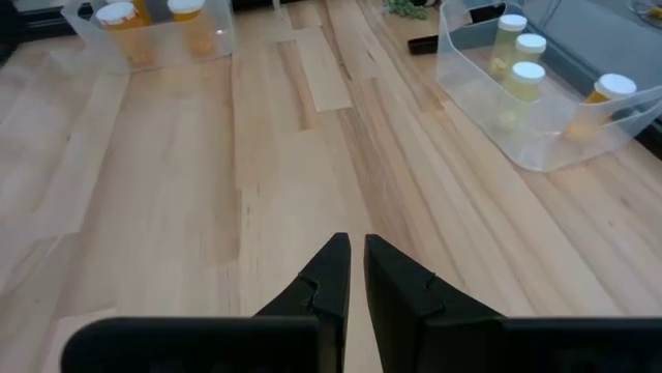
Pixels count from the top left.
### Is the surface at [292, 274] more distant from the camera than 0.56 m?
No

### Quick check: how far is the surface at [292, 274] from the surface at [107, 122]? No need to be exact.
0.30 m

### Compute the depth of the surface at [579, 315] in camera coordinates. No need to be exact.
0.22 m

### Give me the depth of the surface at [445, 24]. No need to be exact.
0.34 m

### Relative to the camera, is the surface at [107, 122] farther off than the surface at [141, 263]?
Yes

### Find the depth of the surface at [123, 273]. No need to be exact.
0.26 m

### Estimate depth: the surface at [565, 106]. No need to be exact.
0.25 m

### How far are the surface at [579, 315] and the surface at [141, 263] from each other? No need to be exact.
0.32 m

